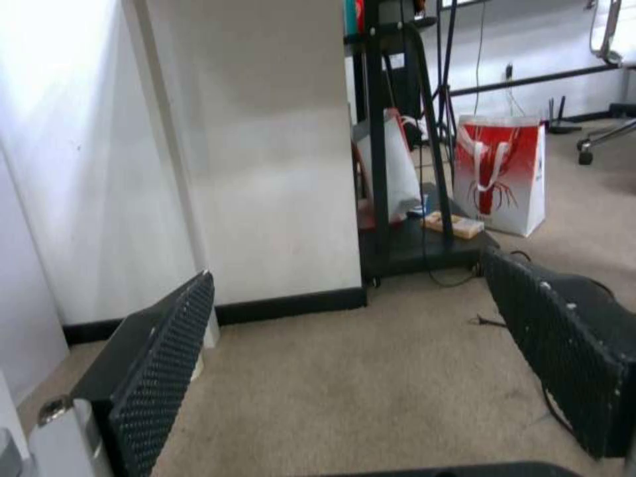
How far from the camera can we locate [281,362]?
2.611 feet

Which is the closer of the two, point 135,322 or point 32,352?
point 135,322

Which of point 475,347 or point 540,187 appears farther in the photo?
point 540,187

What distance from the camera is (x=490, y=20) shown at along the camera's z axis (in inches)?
101.87

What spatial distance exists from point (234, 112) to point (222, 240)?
26.0 centimetres

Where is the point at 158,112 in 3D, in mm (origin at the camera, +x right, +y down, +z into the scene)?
(-386, -235, 767)

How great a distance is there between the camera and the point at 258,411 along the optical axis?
0.682 metres

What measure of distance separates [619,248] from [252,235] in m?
1.144

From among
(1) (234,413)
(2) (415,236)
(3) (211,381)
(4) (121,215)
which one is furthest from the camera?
(2) (415,236)

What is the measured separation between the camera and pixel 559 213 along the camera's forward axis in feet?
4.258

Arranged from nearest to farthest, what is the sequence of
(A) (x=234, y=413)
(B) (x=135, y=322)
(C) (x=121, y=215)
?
(B) (x=135, y=322) → (A) (x=234, y=413) → (C) (x=121, y=215)

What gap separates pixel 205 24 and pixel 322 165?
37.3 centimetres

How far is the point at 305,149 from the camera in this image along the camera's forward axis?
0.828m

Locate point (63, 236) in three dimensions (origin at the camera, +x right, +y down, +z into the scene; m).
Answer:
(-0.724, -0.017, 0.899)

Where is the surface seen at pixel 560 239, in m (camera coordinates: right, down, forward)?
(0.841, -0.012, 1.119)

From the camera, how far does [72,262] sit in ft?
3.024

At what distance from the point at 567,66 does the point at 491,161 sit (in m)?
2.246

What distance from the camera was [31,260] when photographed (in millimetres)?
842

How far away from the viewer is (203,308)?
0.111 m

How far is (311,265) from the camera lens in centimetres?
91.6

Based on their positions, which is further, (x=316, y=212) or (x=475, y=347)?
(x=316, y=212)

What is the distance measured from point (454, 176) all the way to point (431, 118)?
0.463m

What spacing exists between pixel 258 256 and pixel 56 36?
0.632 m
